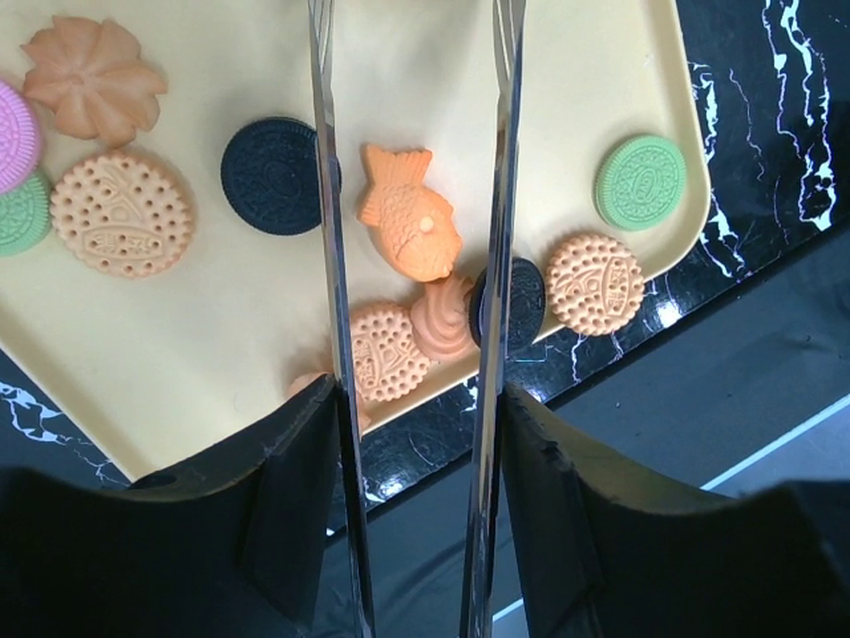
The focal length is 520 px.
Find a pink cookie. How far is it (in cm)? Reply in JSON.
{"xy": [21, 169], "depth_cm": 17.7}
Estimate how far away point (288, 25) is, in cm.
19.4
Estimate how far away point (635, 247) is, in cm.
26.4
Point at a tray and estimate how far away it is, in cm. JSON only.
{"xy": [166, 362], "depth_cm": 23.1}
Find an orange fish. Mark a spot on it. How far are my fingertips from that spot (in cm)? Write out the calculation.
Where the fingertips would meet: pixel (420, 391), depth ≈ 14.9 cm
Orange fish: pixel (412, 218), depth ≈ 21.8 cm
Ahead = object depth − fingertip depth = 21.8 − 14.9 = 6.9 cm
Right of the fingertips ≈ -0.4 cm
Down from the fingertips ≈ -6.3 cm
Total distance = √(ahead² + right² + down²) = √(6.9² + (-0.4)² + (-6.3)²) = 9.4 cm
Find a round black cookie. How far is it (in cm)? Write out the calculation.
Location: (270, 173)
Opposite edges: (265, 119), (274, 233)
Size in pixels = √((274 − 265)² + (233 − 119)²) = 114 px
Physical size ≈ 4.3 cm
Distance from the camera = focal length × physical size ÷ size in pixels = 520 × 4.3 ÷ 114 = 19.6 cm
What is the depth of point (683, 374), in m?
0.31
